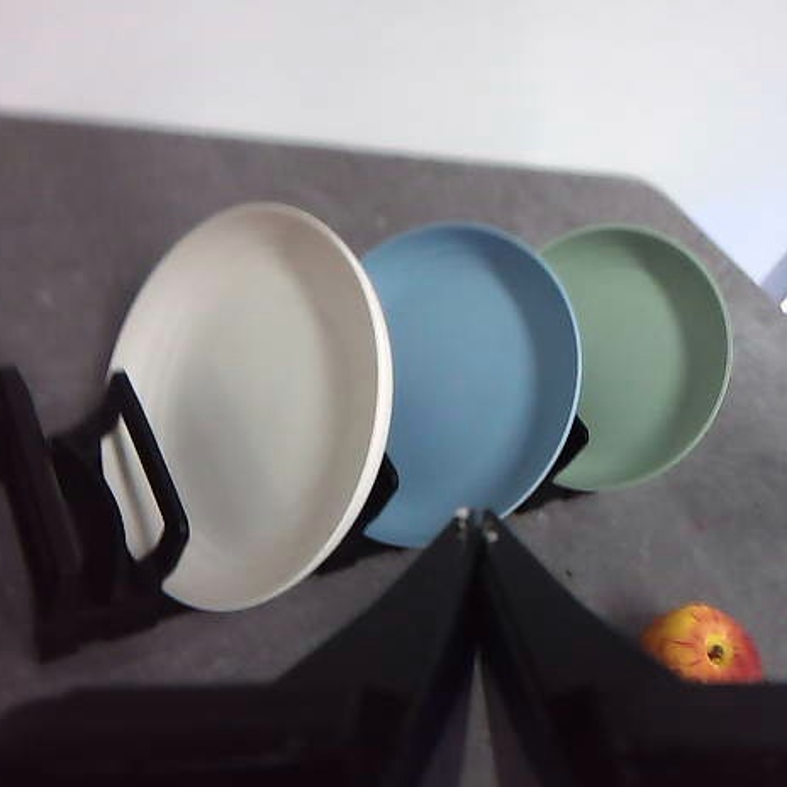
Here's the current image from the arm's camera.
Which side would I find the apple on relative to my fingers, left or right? Right
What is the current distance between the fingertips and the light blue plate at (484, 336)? Approx. 0.34 m
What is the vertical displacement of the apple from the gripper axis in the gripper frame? 0.23 m down
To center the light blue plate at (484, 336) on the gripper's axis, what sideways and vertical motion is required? 0.01 m right, 0.07 m down
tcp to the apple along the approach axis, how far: Approx. 0.26 m
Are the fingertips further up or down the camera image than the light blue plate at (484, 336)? Down
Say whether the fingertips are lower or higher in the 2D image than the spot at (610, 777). Higher
